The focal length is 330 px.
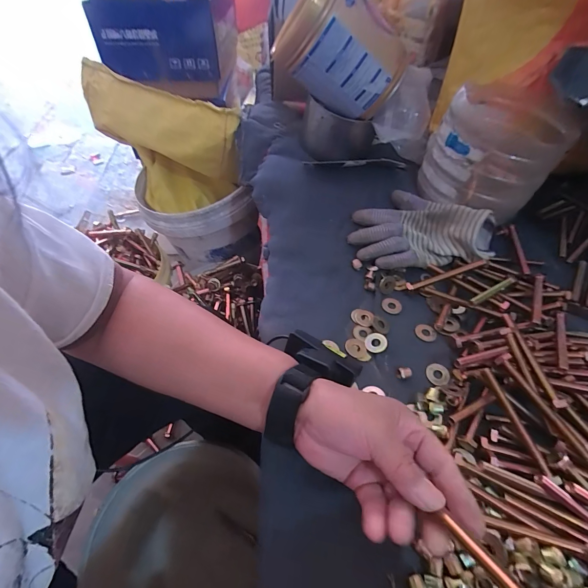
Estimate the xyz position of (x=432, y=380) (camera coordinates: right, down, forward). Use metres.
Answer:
(0.150, 0.093, 0.360)

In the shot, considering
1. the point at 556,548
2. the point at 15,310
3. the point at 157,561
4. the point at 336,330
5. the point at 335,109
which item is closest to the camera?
the point at 15,310

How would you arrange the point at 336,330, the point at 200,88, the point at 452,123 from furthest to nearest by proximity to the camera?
the point at 200,88 > the point at 452,123 > the point at 336,330

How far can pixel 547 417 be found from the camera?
315mm

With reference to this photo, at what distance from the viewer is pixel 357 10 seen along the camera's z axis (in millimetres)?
441

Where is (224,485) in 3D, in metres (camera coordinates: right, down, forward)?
(-0.149, 0.411, 0.710)

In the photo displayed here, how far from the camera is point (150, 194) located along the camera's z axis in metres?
0.772

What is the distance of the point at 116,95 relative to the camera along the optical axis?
2.152ft

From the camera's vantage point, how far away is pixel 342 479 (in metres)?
0.258

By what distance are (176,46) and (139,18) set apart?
0.294 ft

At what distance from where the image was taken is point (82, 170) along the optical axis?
4.457ft

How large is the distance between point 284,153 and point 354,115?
0.130 m

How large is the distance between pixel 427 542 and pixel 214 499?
23.83 inches

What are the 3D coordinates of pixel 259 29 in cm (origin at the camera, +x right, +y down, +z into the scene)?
(-11.9, -90.1, 113.0)

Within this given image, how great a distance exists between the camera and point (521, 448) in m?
0.316

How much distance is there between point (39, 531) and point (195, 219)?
0.526 meters

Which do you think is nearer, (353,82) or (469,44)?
(353,82)

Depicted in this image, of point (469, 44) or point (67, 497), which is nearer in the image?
point (67, 497)

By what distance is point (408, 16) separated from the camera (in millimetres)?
573

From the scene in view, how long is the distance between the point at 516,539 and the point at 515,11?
68.3 cm

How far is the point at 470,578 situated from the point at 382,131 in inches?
21.47

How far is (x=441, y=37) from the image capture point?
59.7 cm

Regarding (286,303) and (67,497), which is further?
(286,303)
